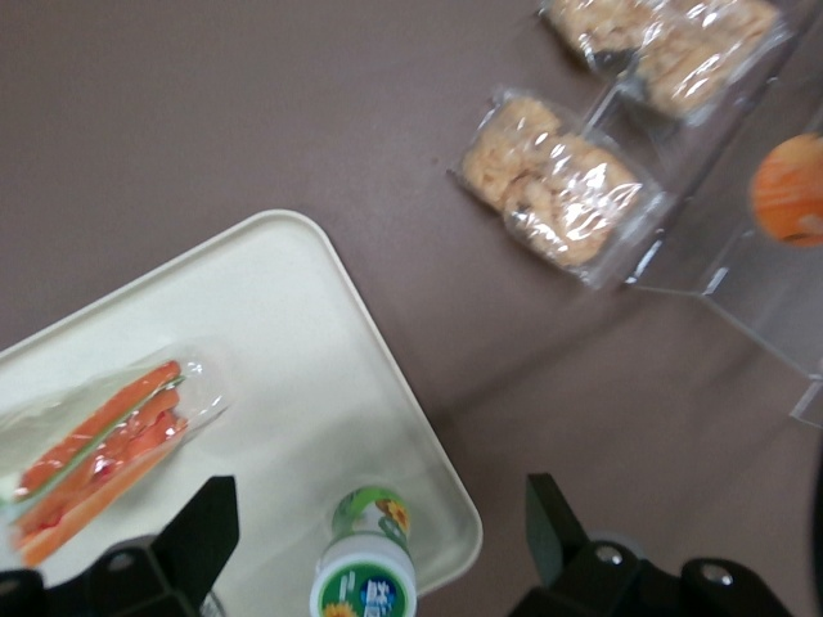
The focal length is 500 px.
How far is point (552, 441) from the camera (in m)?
0.332
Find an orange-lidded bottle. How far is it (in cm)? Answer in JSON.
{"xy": [787, 190], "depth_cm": 21.1}
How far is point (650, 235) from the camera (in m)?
0.324
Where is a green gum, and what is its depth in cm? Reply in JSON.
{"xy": [367, 567], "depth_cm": 24.6}
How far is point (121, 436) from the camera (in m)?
0.271
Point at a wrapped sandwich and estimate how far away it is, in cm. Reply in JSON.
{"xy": [97, 437], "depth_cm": 25.5}
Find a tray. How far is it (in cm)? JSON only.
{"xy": [296, 334], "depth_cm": 32.0}
